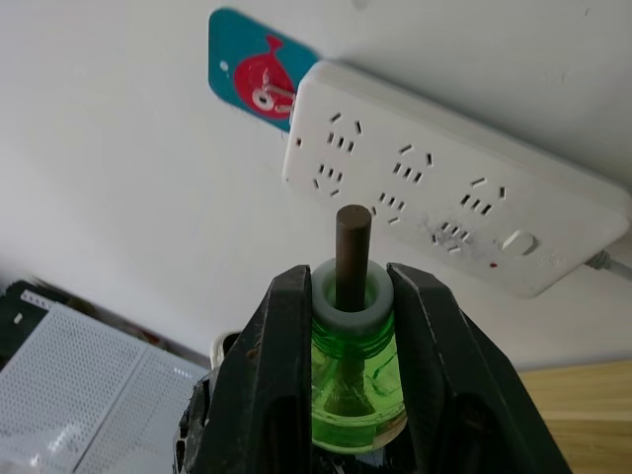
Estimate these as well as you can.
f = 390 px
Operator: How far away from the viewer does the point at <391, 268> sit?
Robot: roughly 97mm
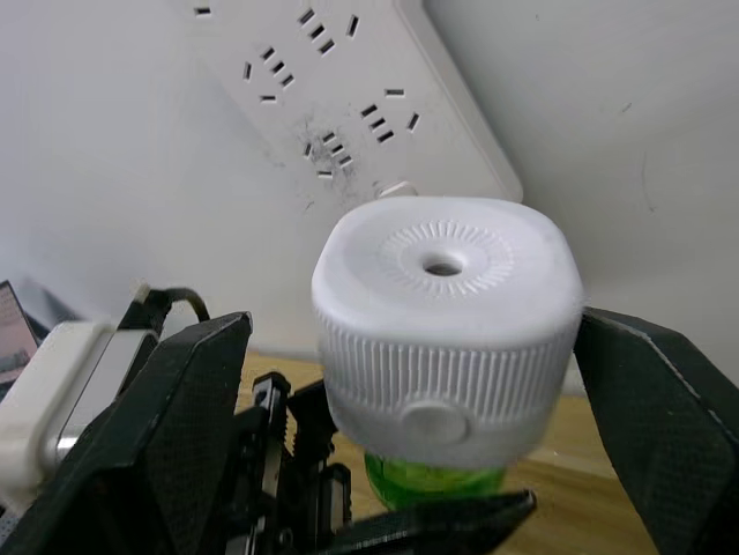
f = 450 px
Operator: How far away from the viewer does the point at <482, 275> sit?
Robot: roughly 93mm
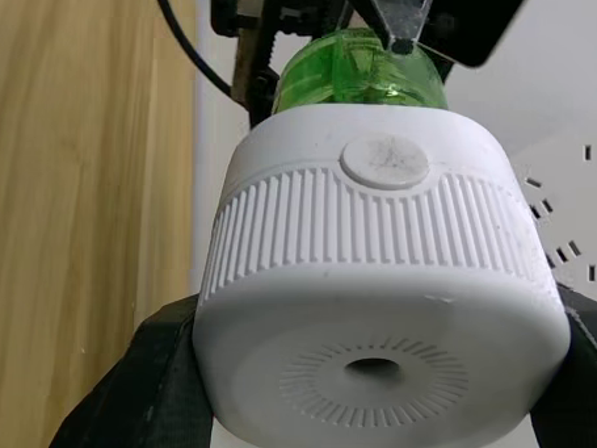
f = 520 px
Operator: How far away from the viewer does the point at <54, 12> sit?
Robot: roughly 462mm
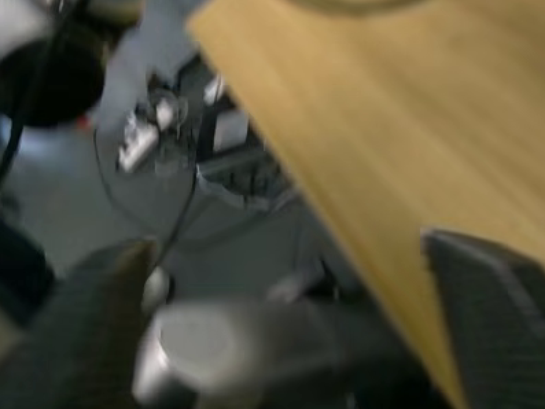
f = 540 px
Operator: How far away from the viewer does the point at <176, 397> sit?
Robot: roughly 428mm
